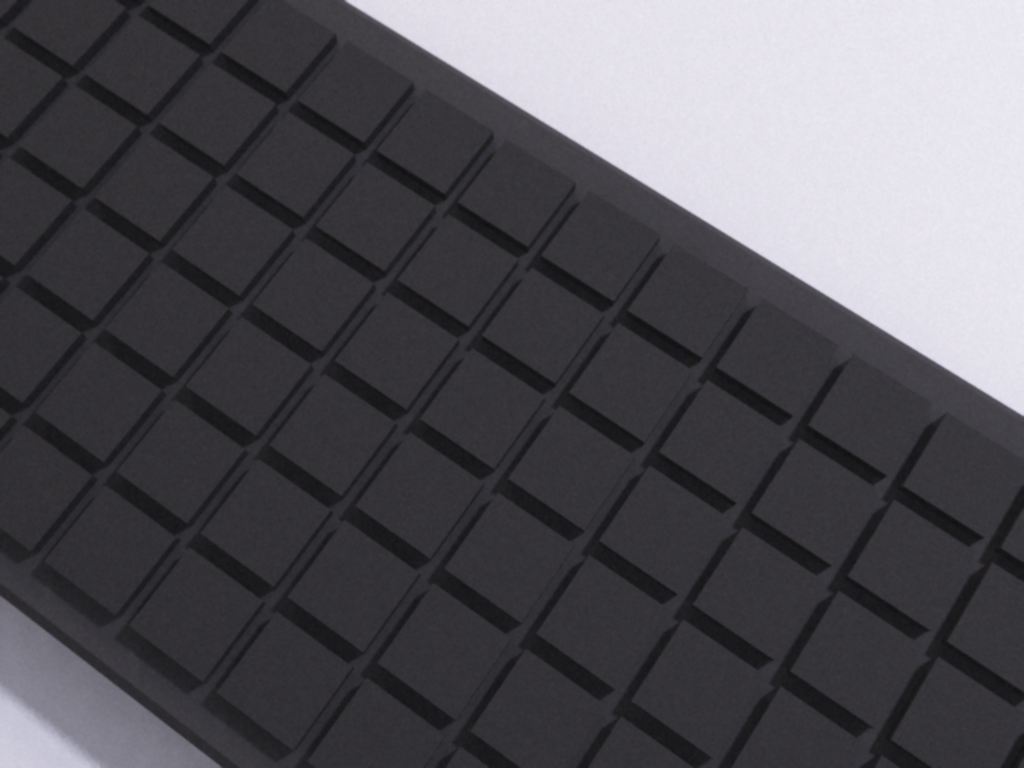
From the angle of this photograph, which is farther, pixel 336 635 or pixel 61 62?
pixel 61 62

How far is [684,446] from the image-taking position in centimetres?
20.0

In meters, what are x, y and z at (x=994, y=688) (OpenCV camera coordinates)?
(0.081, 0.051, 0.190)

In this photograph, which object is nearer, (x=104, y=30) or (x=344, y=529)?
(x=344, y=529)

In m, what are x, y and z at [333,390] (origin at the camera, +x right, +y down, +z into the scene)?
(-0.032, 0.001, 0.203)

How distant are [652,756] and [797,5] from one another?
159 millimetres

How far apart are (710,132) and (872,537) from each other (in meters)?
0.091

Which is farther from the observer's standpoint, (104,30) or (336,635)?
(104,30)

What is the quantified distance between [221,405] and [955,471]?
5.10 inches

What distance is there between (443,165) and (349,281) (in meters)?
0.029

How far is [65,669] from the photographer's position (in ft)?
0.676

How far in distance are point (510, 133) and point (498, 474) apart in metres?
0.068

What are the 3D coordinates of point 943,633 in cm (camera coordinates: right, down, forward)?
(7.3, 4.2, 19.3)

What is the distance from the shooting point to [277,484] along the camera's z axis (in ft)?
0.650

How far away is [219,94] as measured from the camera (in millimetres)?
221

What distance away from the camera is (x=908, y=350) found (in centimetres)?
20.8

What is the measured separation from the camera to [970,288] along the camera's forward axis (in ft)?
0.742

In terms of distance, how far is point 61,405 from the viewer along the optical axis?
0.665 ft

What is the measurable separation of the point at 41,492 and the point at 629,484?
4.04 inches

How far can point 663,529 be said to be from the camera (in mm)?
196

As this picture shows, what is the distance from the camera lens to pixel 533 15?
24.5cm
